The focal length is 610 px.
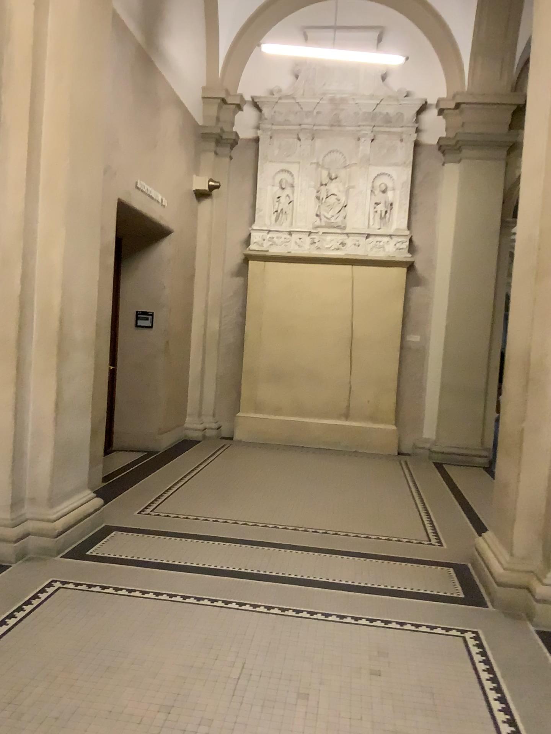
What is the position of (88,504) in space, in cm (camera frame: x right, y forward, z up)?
(-138, 452, -103)

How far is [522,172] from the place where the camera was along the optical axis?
3.92 metres

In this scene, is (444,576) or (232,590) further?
(444,576)

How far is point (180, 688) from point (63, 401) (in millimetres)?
2197

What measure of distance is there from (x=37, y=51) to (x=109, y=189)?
3.25 ft

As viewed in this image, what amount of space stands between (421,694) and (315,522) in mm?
2197

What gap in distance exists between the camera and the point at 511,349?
12.9 feet

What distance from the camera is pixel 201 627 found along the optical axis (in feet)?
10.1

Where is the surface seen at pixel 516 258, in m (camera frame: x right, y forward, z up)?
(1.54, 3.94, 0.69)

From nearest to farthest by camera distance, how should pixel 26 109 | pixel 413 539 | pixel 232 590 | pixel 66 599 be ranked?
pixel 66 599, pixel 232 590, pixel 26 109, pixel 413 539

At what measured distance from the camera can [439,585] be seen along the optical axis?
150 inches

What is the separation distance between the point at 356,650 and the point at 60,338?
262cm

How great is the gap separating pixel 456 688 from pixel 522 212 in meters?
2.77

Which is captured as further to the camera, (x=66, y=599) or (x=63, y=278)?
(x=63, y=278)

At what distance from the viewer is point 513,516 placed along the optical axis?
3643 millimetres

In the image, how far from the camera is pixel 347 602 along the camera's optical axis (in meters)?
3.49

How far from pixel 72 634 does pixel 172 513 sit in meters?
1.90

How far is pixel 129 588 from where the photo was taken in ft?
11.4

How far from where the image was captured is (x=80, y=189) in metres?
4.07

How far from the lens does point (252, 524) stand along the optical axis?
4684 mm

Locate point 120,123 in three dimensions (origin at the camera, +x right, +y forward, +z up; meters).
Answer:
(-1.19, 4.67, 1.84)

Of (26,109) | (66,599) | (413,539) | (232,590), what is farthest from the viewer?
(413,539)
